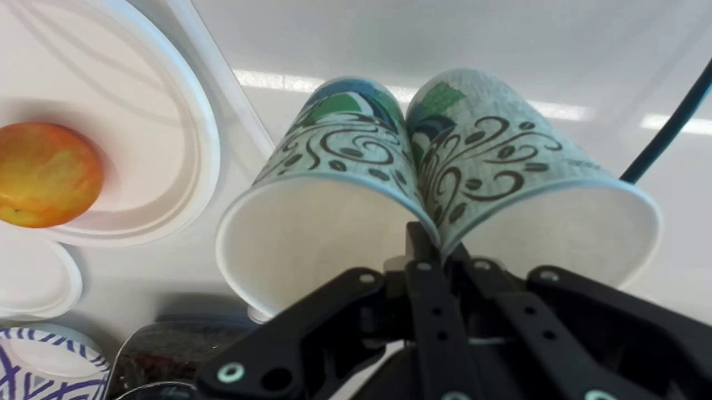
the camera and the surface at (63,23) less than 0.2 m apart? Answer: No.
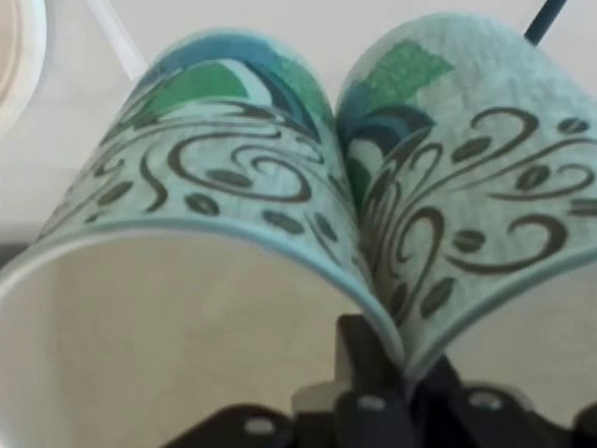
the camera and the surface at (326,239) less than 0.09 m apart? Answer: No.
